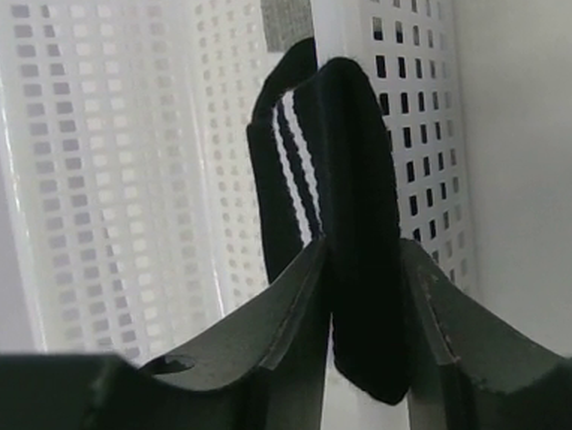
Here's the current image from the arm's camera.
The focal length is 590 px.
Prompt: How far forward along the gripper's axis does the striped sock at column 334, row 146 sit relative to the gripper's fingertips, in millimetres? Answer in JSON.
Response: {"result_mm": 13}

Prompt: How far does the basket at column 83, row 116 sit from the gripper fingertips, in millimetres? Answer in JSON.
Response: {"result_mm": 221}

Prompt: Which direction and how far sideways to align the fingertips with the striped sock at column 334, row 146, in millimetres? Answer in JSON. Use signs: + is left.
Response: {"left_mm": 7}

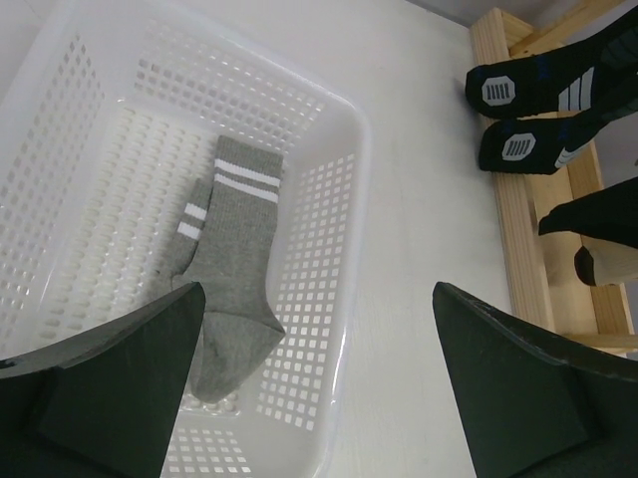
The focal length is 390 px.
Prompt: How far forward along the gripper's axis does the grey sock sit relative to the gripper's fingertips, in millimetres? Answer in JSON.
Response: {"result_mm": 143}

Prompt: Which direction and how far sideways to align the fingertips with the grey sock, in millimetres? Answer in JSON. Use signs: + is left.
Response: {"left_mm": 81}

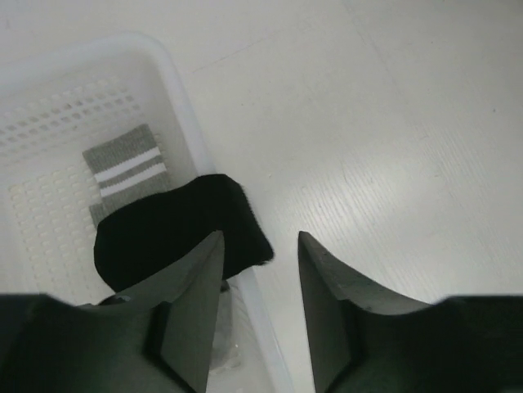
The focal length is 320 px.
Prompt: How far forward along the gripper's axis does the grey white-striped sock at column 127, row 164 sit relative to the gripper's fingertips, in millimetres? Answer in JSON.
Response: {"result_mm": 162}

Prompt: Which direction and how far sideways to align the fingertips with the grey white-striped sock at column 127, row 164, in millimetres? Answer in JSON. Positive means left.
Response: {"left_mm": 142}

